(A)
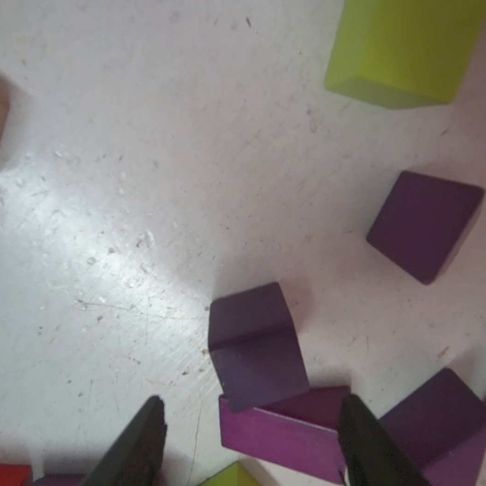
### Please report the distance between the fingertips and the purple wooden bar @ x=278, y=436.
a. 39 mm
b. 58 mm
b

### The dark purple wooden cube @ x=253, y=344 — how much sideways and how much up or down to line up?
0 mm right / 10 mm up

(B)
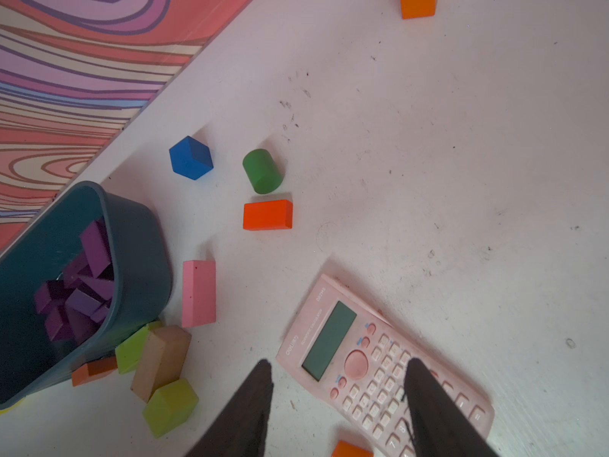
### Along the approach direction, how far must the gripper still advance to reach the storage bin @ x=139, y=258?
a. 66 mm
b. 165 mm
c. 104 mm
b

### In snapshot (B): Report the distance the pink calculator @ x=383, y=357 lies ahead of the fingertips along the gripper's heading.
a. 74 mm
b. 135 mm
a

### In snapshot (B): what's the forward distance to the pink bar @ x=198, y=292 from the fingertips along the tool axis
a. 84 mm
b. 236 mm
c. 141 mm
c

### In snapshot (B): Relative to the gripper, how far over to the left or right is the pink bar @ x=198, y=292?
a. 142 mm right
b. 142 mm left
b

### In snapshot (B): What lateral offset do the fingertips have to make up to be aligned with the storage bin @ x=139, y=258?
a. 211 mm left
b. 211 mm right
a

